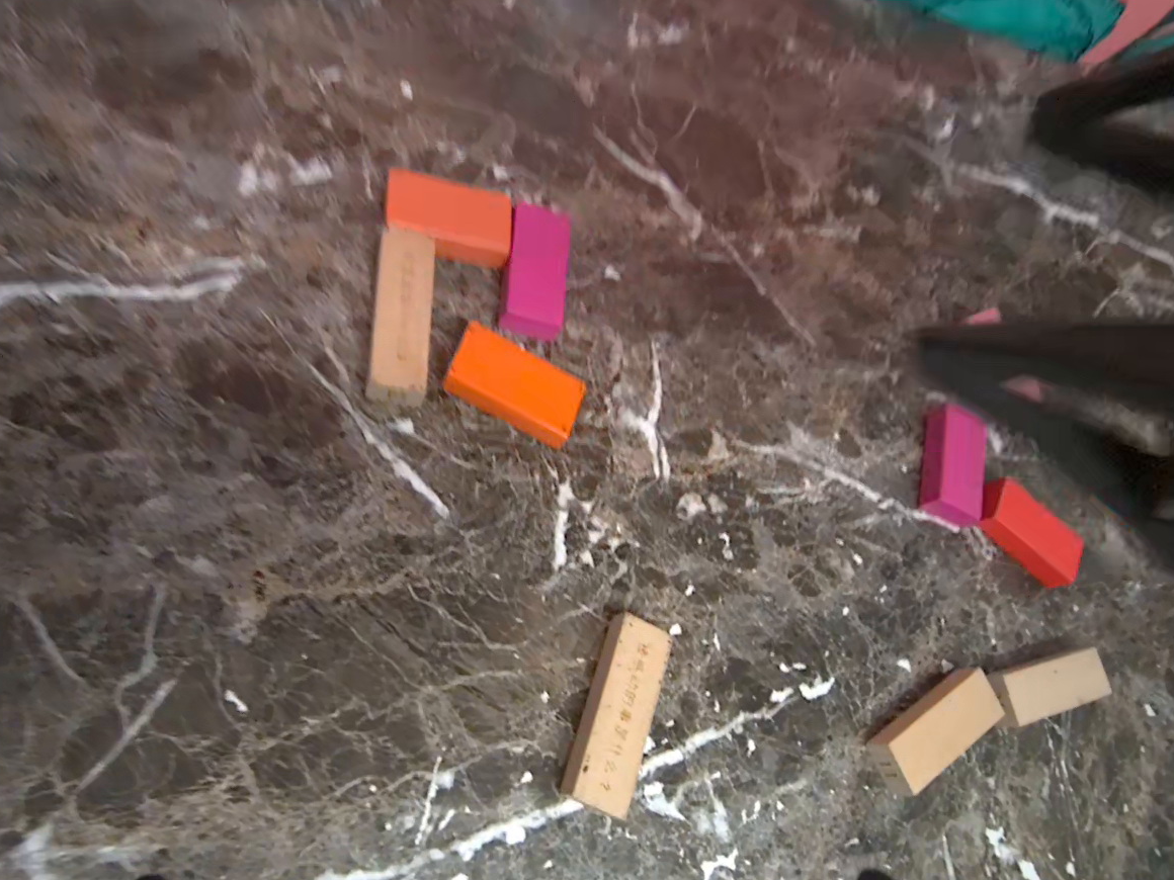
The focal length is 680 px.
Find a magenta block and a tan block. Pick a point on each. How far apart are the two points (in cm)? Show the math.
Magenta block: pixel (537, 252), depth: about 32.8 cm
Tan block: pixel (605, 758), depth: about 27.5 cm
Offset across the image: about 21.2 cm
Depth offset = 32.8 - 27.5 = 5.3 cm
Total distance = sqrt(offset across the image^2 + depth offset^2) = sqrt(21.2^2 + 5.3^2) = 21.9 cm
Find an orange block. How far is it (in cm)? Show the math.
Position in the image: (504, 378)
Edges: (455, 353), (576, 417)
Apparent size = sqrt((576 - 455)^2 + (417 - 353)^2) = 137 px
Real size: about 6.1 cm
Depth = focal length * real size / apparent size = 680 * 6.1 / 137 = 30.3 cm
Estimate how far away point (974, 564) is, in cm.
38.4
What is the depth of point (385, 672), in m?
0.272
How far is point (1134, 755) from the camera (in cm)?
38.3
